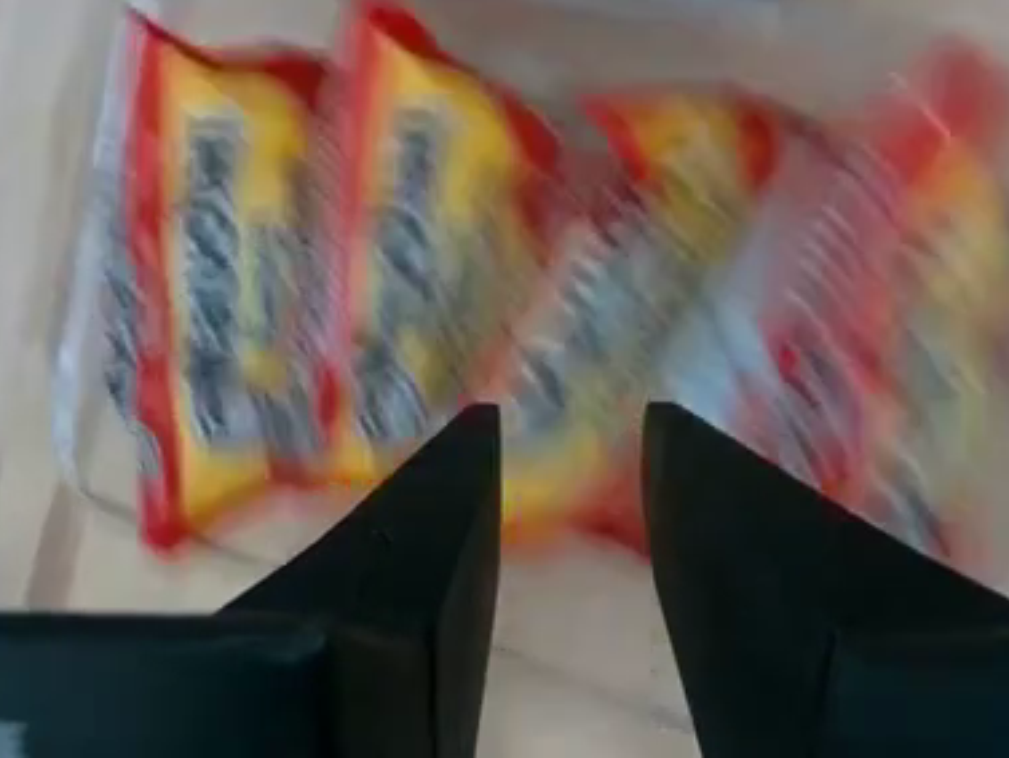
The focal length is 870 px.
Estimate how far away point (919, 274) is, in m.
0.175
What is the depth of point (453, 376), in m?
0.225
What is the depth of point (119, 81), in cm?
22.2
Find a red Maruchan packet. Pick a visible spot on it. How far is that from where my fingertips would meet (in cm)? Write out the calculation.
Where the fingertips would meet: at (567, 436), depth ≈ 11.0 cm
Red Maruchan packet: at (215, 368), depth ≈ 23.7 cm
Forward = object depth - fingertip depth = 23.7 - 11.0 = 12.7 cm
Right of the fingertips ≈ -8.4 cm
Down from the fingertips ≈ 0.4 cm
Total distance = sqrt(forward^2 + right^2 + down^2) = sqrt(12.7^2 + (-8.4)^2 + 0.4^2) = 15.2 cm
